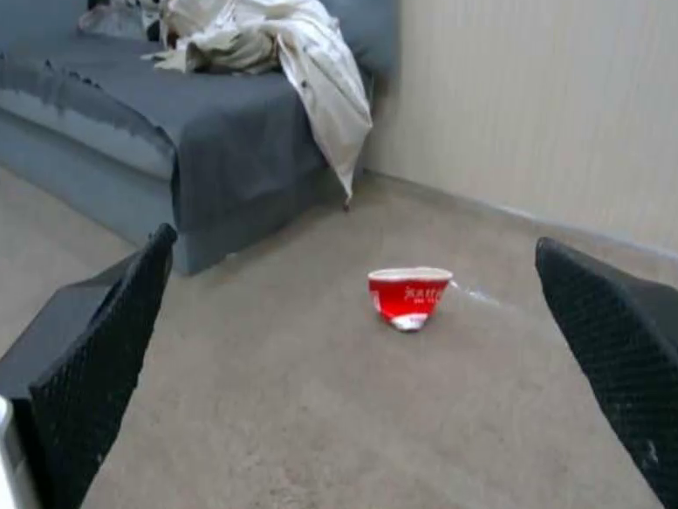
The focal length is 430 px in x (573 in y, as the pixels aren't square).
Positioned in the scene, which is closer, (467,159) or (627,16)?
(627,16)

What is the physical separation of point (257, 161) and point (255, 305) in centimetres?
24.9

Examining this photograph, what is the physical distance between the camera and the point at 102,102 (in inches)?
35.84

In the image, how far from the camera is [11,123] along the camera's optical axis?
1.312 metres

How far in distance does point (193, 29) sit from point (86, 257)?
637mm

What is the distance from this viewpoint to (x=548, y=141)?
3.787 feet

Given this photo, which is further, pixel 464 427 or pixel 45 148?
pixel 45 148

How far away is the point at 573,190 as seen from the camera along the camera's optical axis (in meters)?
1.153

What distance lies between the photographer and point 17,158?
4.496 feet

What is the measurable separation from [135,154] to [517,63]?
968 mm

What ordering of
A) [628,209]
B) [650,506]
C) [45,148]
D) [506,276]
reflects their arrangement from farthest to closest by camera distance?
[45,148] → [628,209] → [506,276] → [650,506]

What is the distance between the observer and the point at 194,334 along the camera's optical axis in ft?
2.586

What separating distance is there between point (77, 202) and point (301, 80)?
70.2 cm

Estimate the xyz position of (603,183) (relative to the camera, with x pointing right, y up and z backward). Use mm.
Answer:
(676, 135, -1111)

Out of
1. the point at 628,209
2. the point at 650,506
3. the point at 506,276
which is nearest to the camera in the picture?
the point at 650,506

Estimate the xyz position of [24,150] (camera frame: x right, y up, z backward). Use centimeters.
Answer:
(-100.1, 24.8, -131.0)

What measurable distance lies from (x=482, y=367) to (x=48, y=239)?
106.9cm

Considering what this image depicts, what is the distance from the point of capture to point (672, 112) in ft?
3.287

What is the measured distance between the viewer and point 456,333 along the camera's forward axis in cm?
81.7

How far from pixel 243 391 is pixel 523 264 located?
2.282ft

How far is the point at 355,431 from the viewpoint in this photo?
62.5cm

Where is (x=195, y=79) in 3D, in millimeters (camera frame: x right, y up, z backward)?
(-356, 321, -1036)

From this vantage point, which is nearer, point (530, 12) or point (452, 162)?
point (530, 12)
